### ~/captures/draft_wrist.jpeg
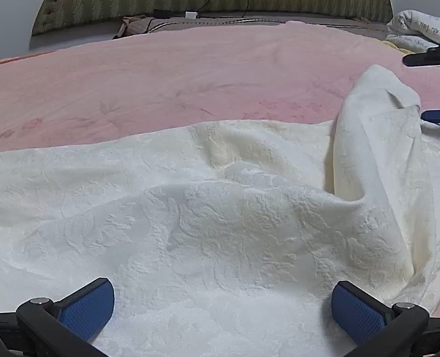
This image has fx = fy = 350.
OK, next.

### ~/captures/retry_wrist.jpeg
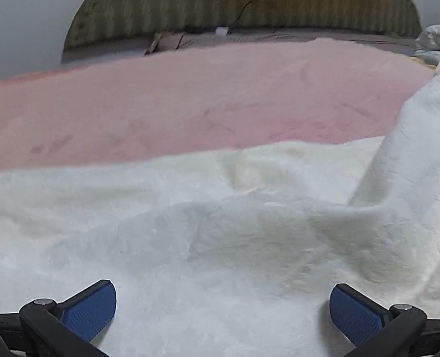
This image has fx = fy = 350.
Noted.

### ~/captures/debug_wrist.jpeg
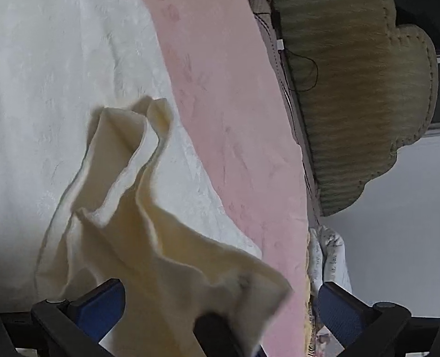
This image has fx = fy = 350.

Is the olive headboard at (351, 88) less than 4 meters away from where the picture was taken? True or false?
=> True.
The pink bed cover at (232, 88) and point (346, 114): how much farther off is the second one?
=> 1.329 meters.
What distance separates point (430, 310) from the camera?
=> 1.784 meters.
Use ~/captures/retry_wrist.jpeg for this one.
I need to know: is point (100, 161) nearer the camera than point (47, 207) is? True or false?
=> False.
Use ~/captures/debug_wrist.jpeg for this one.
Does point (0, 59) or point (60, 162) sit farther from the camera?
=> Point (60, 162).
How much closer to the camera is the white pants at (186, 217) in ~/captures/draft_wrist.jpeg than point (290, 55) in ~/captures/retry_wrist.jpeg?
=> 0.508 meters.
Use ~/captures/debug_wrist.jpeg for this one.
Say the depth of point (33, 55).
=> 0.133 meters.
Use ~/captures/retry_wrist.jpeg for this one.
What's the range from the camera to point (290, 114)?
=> 0.385 meters.
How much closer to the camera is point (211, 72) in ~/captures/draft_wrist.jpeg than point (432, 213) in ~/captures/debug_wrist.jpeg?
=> 1.749 meters.
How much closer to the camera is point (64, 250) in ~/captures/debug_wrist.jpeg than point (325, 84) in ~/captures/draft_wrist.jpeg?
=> 0.285 meters.
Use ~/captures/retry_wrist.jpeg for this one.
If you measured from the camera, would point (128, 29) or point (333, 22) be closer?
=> Point (128, 29).
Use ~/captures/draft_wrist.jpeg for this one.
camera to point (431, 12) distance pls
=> 1.705 meters.
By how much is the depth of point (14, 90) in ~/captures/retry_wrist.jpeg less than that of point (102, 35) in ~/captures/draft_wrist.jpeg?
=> 0.829 meters.
